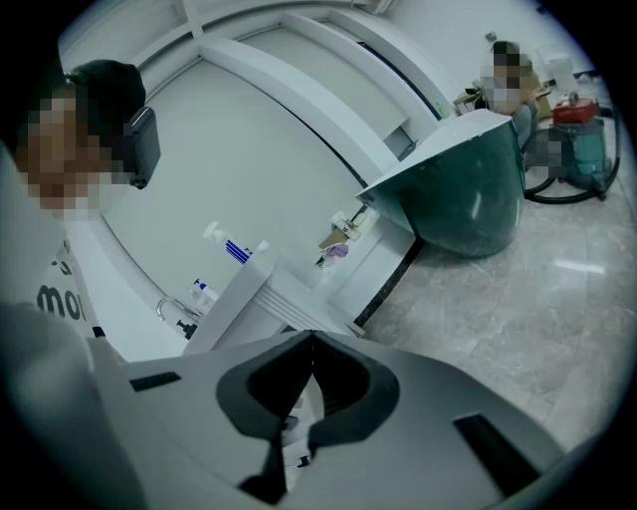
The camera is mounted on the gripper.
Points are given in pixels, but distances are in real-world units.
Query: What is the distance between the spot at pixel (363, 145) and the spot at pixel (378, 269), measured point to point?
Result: 77.6 cm
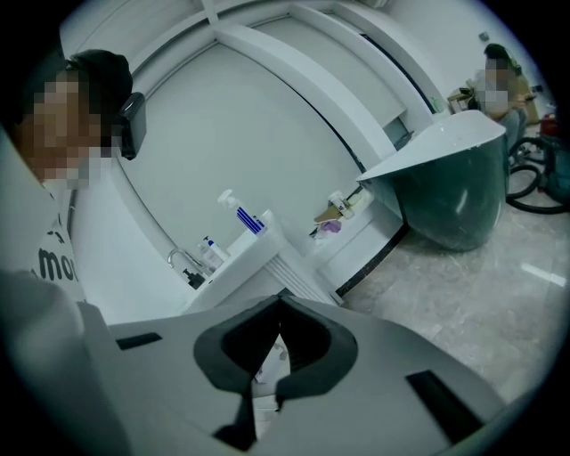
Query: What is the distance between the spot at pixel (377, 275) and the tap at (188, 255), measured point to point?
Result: 120.8 cm
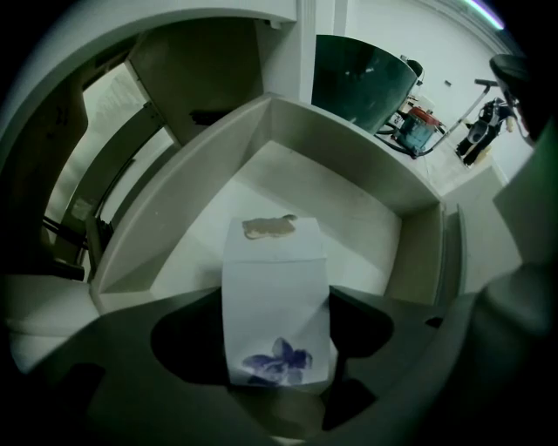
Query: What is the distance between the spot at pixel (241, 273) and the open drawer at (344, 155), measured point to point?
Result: 16.2 cm
